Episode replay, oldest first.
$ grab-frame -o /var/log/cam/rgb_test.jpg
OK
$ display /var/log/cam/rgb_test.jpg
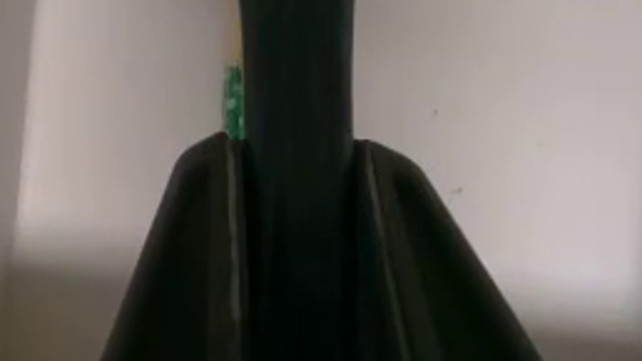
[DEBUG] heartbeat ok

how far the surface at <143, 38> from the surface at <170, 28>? 1.4 centimetres
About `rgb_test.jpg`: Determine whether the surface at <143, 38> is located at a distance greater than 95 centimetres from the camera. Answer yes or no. no
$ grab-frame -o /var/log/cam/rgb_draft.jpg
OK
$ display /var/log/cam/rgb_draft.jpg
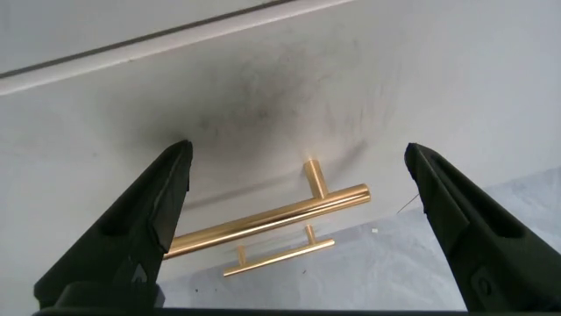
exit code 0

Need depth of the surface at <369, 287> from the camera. 52.5 centimetres
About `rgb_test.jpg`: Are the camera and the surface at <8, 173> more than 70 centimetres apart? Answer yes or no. no
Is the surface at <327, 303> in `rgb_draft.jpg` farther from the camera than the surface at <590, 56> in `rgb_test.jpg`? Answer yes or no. yes
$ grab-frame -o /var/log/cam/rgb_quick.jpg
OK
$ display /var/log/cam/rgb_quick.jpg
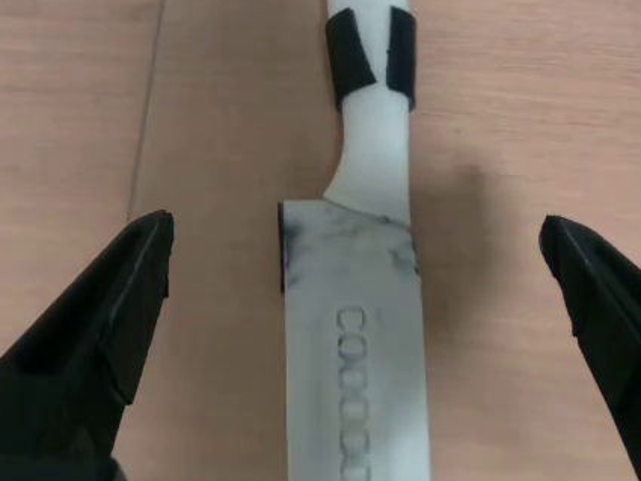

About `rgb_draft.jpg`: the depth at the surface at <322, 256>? 55.9 centimetres
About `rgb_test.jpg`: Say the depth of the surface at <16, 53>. 37.5 centimetres
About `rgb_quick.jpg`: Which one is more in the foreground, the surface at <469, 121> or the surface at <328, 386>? the surface at <328, 386>
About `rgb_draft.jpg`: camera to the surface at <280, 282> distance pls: 55.3 centimetres
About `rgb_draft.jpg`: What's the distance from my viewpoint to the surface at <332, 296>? 52.8 centimetres
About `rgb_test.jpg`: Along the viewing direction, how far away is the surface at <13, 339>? 39.7 centimetres
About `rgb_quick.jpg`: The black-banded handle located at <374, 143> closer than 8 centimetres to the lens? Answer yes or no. no
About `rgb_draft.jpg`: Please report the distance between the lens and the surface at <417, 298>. 50.6 centimetres
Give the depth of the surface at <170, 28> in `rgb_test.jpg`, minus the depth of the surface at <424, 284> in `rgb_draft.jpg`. -11.9 centimetres
